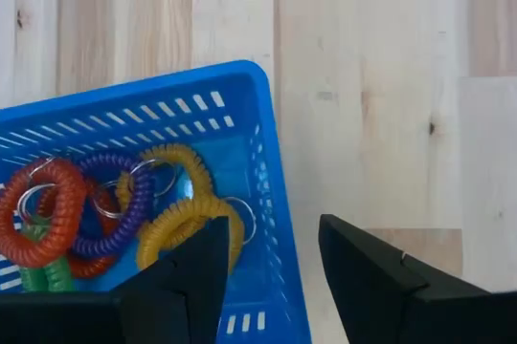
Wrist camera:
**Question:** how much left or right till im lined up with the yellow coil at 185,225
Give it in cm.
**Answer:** left 4.1

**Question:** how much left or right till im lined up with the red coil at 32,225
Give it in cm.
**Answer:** left 11.0

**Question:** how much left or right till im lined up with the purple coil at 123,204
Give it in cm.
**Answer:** left 7.2

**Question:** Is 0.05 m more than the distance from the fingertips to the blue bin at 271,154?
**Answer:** yes

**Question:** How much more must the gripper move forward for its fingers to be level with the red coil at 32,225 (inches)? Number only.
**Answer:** 1.1

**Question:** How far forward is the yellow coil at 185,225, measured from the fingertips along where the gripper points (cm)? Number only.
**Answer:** 3.5

